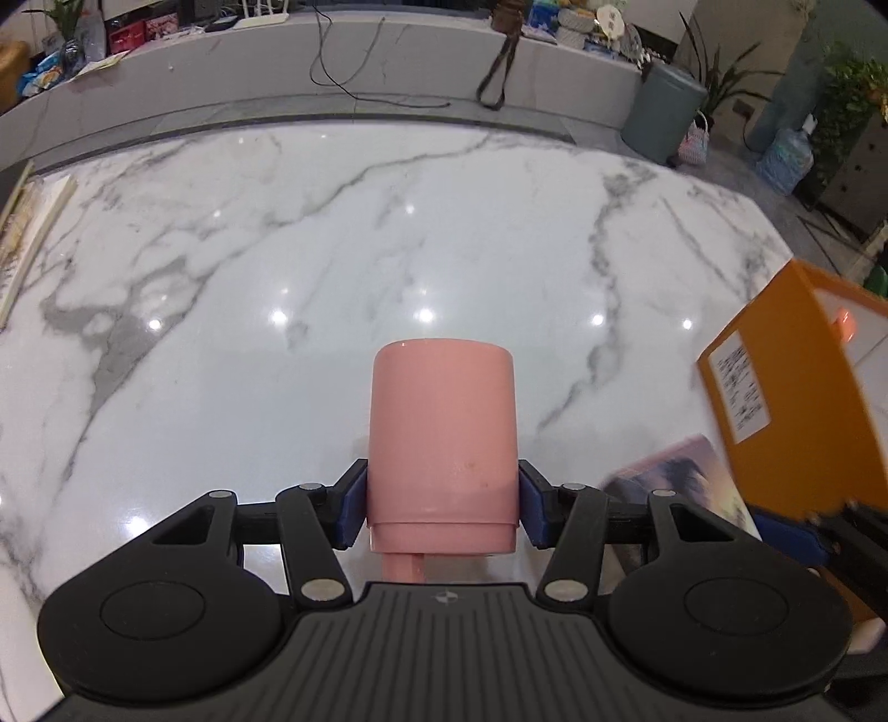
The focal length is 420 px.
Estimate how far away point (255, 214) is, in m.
0.281
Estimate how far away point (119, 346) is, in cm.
20.6
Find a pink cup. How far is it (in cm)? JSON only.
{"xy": [443, 434], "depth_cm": 12.0}
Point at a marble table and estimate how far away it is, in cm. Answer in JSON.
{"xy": [333, 234], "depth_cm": 27.9}
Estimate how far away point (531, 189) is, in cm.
35.0
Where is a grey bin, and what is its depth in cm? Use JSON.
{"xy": [661, 117], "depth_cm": 122.3}
